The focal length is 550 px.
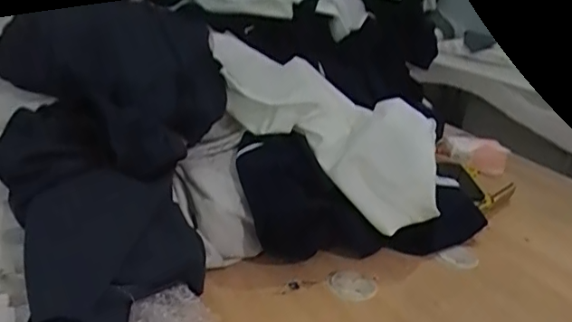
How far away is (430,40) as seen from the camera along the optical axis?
1165 millimetres

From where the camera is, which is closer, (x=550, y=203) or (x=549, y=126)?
(x=550, y=203)

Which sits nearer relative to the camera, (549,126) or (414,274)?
(414,274)

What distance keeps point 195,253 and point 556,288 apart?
1.696 feet

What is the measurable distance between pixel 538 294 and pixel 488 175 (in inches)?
13.99

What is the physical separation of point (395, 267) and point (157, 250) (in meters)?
0.347

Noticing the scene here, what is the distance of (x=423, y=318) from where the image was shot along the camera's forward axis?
0.694 metres

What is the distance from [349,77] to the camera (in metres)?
1.097

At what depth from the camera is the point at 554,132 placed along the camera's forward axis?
6.647 ft

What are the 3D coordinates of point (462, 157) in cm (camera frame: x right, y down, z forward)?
(37.0, -0.7, 114.8)

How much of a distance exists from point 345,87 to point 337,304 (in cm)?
53.4

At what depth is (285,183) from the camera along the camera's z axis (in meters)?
0.782

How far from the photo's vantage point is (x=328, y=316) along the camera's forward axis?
2.211 feet

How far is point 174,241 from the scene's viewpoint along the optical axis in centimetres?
68.2

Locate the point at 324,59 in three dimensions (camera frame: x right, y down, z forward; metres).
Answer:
(0.071, -0.188, 1.010)

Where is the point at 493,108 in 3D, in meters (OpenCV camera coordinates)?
(0.844, -0.215, 2.218)

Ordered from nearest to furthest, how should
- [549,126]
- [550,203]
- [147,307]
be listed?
[147,307] < [550,203] < [549,126]

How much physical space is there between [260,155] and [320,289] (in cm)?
21.3

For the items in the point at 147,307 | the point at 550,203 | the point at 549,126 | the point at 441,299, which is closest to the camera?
the point at 147,307

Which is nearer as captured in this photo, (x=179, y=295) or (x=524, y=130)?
(x=179, y=295)

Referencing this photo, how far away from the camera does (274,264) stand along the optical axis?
0.774m

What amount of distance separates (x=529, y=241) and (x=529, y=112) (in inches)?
54.15

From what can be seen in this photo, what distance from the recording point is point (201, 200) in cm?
76.1
